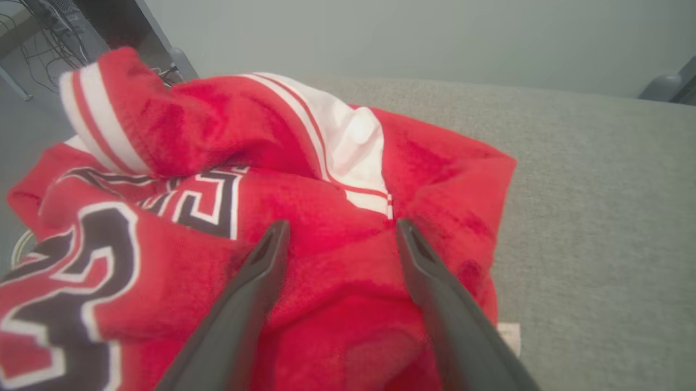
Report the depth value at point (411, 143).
about 13.2 centimeters
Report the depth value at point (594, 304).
about 12.7 centimeters
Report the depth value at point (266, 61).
about 55.9 centimeters
